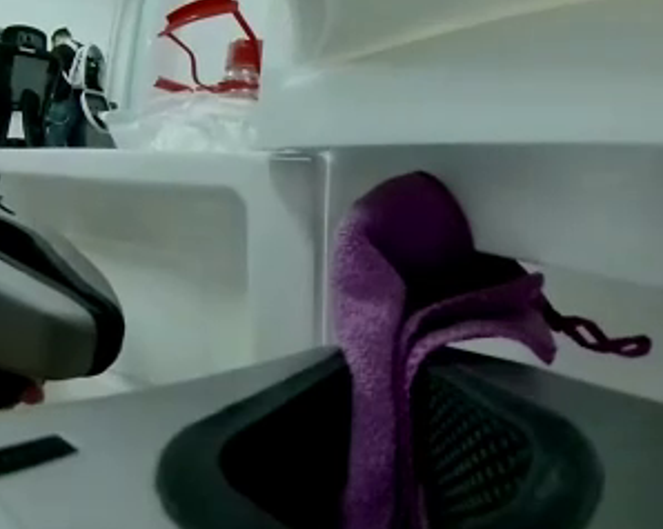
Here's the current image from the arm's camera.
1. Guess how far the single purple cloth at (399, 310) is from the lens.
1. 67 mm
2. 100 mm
2
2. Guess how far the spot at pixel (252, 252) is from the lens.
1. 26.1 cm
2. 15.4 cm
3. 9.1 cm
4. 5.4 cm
2
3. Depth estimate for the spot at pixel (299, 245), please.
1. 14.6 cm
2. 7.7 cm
1
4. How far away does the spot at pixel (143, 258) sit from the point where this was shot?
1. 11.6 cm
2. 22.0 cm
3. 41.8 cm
2
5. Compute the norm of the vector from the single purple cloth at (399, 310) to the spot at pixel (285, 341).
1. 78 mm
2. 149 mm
1
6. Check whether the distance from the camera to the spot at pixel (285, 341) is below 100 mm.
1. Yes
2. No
2
